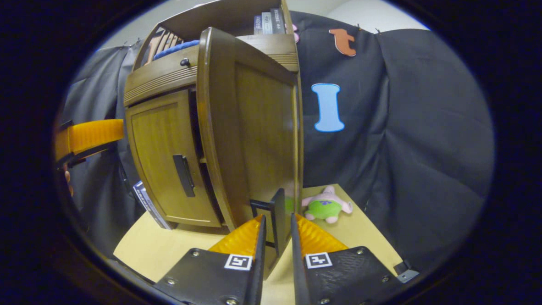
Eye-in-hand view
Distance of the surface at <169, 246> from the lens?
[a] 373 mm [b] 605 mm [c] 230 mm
a
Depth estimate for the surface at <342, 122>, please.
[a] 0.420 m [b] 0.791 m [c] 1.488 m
b
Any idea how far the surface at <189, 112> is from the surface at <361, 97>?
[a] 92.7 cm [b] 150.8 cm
a
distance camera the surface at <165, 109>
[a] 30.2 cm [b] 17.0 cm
a
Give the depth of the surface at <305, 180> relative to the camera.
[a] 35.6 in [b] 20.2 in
a
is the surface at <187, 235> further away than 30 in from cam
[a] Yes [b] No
b
